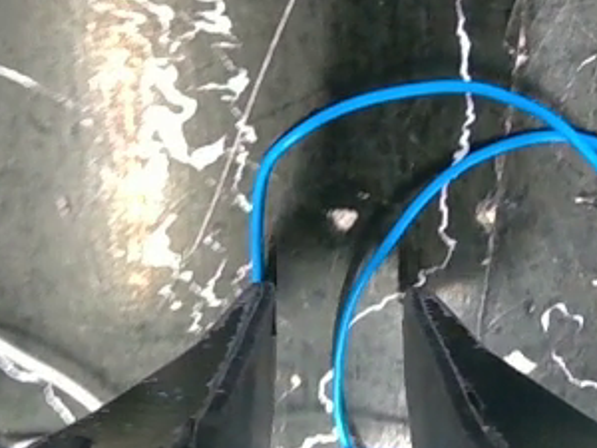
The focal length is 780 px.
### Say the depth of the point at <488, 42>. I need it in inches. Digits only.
5.1

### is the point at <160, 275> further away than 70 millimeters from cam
Yes

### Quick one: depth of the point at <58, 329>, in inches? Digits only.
6.5

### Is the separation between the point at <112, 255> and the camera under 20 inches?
Yes

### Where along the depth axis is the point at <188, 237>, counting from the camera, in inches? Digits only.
6.0

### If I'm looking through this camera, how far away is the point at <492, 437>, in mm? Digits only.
78

